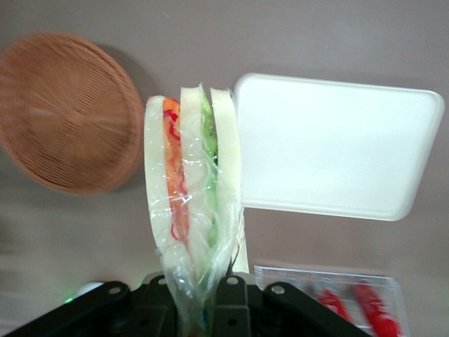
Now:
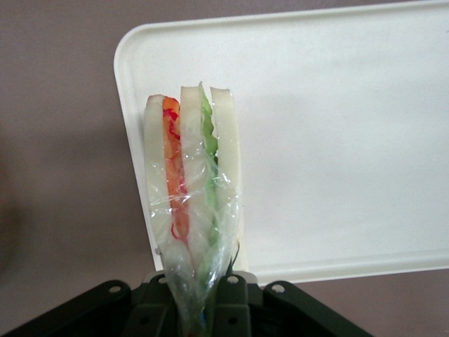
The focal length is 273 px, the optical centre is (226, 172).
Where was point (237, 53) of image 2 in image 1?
[292, 91]
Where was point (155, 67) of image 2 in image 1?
[254, 91]
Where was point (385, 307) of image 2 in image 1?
[344, 241]
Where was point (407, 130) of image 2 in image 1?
[367, 142]
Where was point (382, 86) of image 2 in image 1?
[358, 118]
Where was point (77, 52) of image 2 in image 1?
[220, 78]
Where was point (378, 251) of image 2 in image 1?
[345, 205]
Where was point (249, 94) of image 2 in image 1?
[294, 111]
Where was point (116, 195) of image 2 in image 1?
hidden
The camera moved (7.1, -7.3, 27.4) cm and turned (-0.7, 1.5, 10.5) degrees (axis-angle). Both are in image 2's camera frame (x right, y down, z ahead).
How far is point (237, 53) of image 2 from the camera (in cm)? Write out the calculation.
Match in image 1: (292, 91)
Lens distortion: small
Corrected for the turn = (292, 91) rotated by (0.7, -1.5, -10.5) degrees = (269, 78)
Parallax in x = 269 - 237 = 32 px
Pixels from centre = 269 - 226 = 43 px
Depth = (focal length · move right - pixels from centre · move ahead) / parallax = (273 · 7.1 - 43 · 27.4) / 32 = (1938.3 - 1178.2) / 32 = 760.1 / 32 = 23.8 cm
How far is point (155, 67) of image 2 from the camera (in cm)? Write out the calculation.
Match in image 1: (254, 91)
Lens distortion: small
Corrected for the turn = (254, 91) rotated by (0.7, -1.5, -10.5) degrees = (231, 84)
Parallax in x = 231 - 155 = 76 px
Pixels from centre = 231 - 226 = 5 px
Depth = (focal length · move right - pixels from centre · move ahead) / parallax = (273 · 7.1 - 5 · 27.4) / 76 = (1938.3 - 137) / 76 = 1801.3 / 76 = 23.7 cm
